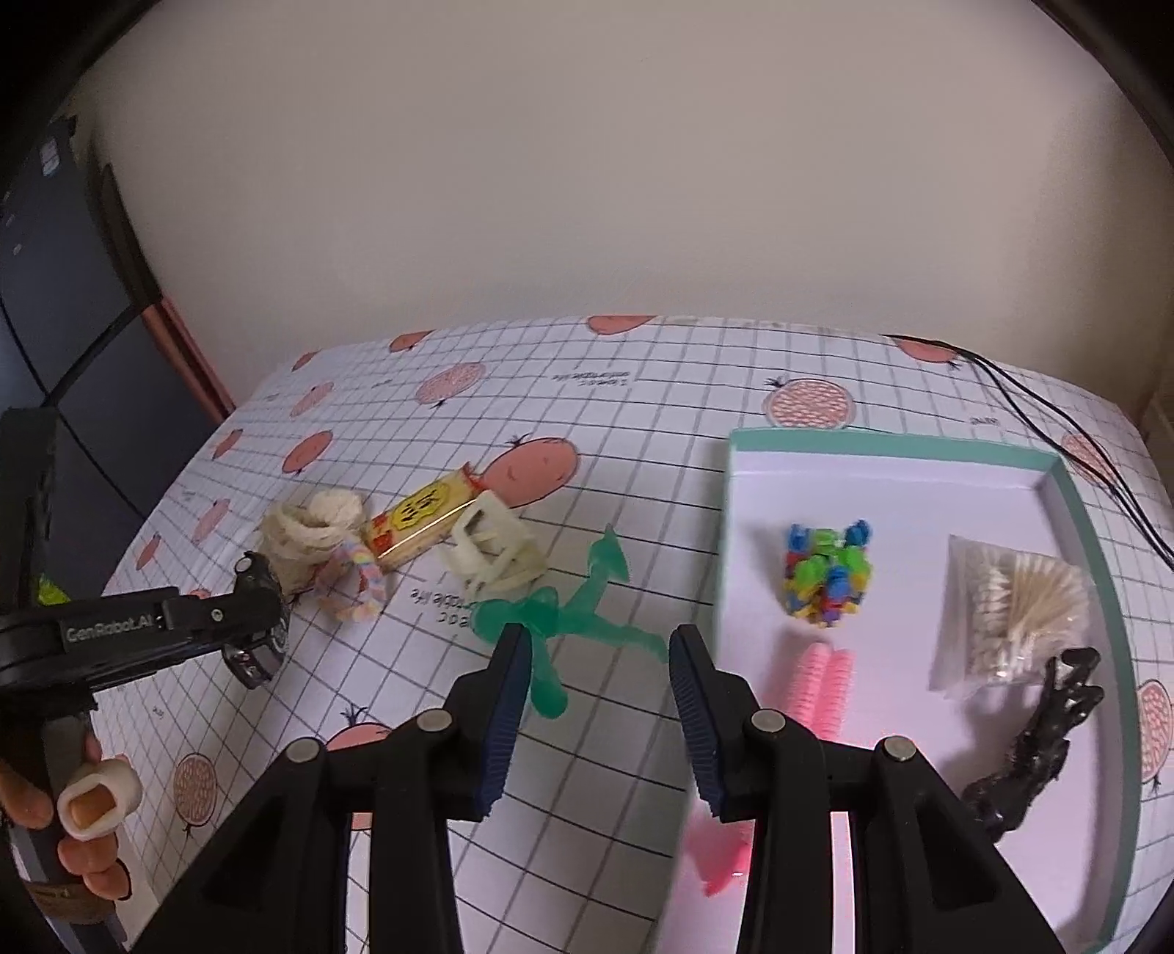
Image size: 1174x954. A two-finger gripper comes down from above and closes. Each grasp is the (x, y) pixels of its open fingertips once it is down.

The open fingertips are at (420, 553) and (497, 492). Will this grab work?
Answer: No

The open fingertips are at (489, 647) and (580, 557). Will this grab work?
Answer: No

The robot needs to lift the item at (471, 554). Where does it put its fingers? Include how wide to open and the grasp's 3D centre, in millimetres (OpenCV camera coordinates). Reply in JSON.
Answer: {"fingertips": [[448, 597], [538, 522]], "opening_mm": 66, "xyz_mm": [-57, 23, 248]}

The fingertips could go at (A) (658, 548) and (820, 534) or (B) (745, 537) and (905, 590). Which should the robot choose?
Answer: B

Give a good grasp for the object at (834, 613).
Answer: [[757, 564], [878, 611]]

